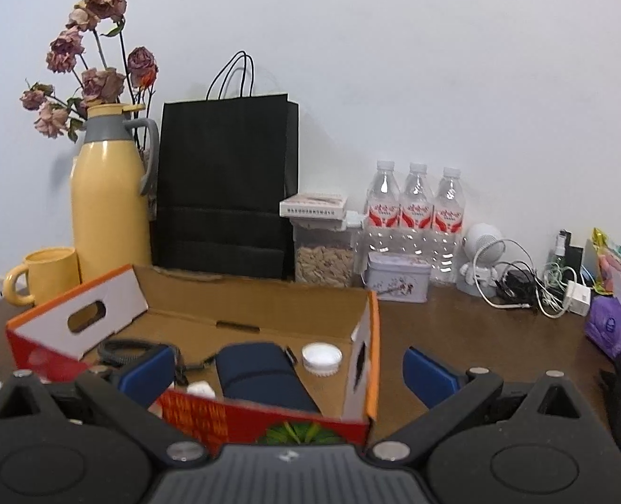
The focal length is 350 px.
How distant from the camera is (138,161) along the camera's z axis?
51.5cm

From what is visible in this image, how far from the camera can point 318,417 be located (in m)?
0.18

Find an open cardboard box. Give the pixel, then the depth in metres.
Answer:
(251, 302), 0.425 metres

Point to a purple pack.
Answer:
[619,331]

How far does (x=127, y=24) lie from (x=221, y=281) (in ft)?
2.36

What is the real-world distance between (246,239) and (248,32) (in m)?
0.44

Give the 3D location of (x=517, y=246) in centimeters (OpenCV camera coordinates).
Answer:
(42.3, -1.5, 62.7)

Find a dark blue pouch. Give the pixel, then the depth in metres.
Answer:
(261, 375), 0.284 metres

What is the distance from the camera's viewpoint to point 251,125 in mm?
558

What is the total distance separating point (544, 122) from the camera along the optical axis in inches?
22.39

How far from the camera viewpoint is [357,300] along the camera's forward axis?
400mm

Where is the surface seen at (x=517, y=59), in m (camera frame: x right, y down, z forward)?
(0.429, -0.396, 0.547)

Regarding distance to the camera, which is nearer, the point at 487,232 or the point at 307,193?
the point at 487,232

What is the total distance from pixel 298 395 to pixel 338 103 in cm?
54.8

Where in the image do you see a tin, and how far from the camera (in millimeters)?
(398, 284), 555 millimeters

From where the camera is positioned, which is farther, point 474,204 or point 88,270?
point 474,204

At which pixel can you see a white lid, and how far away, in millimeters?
(321, 357), 347 millimeters

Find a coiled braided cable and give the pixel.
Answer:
(121, 350)

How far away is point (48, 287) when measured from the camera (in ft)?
1.39

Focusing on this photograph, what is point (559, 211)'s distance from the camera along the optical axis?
604mm

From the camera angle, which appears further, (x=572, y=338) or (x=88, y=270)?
(x=88, y=270)

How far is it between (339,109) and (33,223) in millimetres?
918

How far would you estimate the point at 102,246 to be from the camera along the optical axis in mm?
485
